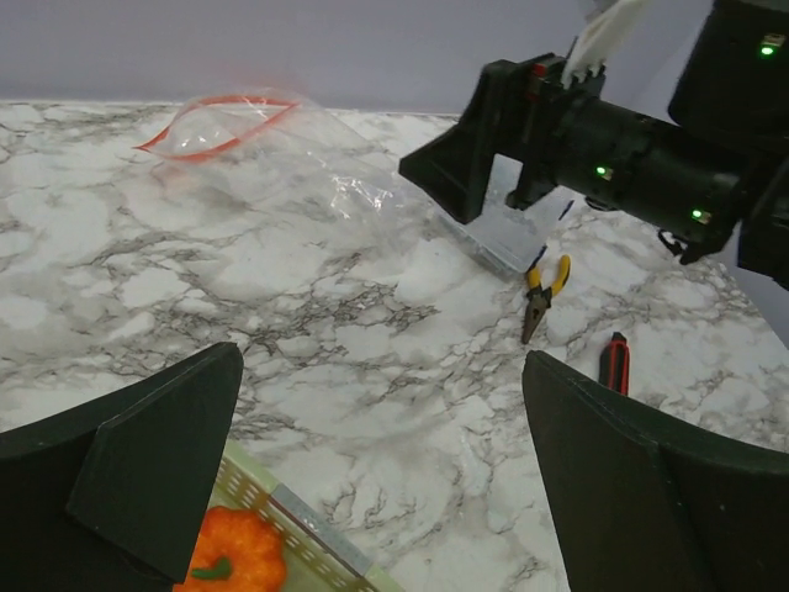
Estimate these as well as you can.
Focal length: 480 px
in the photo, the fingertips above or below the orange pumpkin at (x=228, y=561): above
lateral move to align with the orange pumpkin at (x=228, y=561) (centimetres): left: 10
